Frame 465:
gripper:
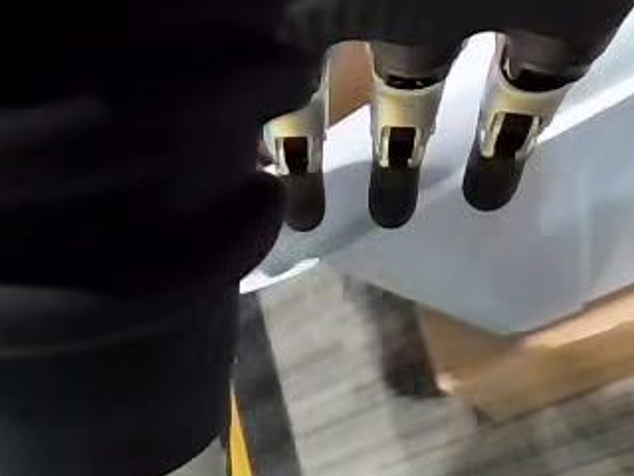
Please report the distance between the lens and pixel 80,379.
65 millimeters.
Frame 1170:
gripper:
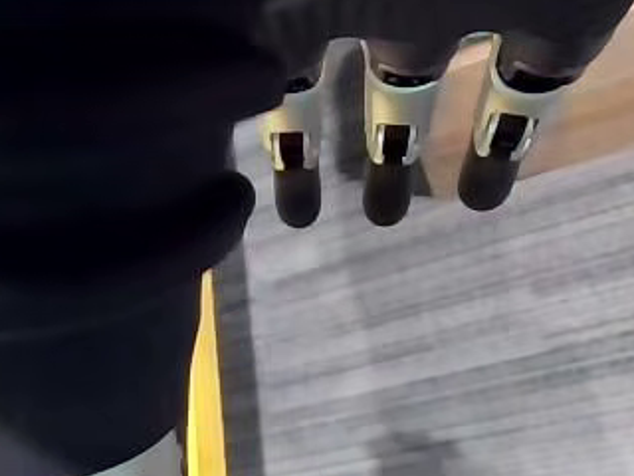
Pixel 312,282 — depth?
712 millimeters.
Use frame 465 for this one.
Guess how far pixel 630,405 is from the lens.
554 millimeters.
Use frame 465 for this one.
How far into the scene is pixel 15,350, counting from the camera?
60 millimeters.
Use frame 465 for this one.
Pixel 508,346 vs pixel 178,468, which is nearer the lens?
Pixel 178,468.
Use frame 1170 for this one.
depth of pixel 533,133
156 millimeters.
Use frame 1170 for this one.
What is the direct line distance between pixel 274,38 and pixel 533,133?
107 millimeters.
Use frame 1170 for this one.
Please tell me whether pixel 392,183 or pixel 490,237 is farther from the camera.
Pixel 490,237.
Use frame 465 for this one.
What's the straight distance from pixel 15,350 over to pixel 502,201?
122 millimeters.
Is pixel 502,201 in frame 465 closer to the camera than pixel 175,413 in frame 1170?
No.
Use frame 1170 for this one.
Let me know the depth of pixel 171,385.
67 millimeters.
